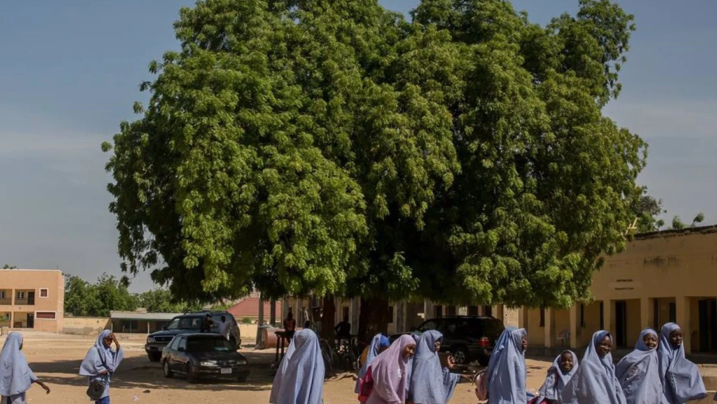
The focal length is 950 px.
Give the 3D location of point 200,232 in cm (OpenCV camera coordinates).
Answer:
(-351, 68, 2099)

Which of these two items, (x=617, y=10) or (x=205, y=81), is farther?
(x=617, y=10)

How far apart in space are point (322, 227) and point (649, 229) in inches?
1396

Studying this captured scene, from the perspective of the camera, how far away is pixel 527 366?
33.1m

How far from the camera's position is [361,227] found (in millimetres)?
22113

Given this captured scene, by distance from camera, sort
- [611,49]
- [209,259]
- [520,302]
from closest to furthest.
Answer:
[209,259] → [520,302] → [611,49]

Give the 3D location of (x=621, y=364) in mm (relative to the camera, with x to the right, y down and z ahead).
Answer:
(2812, 1745, 10381)

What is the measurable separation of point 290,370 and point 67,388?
1412cm

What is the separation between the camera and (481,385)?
1177 cm

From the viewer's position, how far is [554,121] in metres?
25.0

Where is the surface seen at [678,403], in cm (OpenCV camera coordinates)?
(346, 218, 1053)

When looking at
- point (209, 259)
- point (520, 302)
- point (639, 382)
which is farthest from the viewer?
point (520, 302)

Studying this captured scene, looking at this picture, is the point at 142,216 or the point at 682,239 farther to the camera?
the point at 682,239

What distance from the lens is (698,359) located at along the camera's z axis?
32.5 m

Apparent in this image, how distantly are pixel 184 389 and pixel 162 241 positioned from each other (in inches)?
171

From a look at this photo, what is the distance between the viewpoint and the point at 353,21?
25.8 meters

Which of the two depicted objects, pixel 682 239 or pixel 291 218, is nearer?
pixel 291 218

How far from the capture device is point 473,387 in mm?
23632

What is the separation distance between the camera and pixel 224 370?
80.0 ft

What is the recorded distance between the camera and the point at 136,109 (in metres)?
25.5

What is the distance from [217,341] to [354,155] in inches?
255

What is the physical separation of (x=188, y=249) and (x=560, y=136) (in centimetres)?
1028

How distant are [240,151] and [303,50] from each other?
13.6 ft
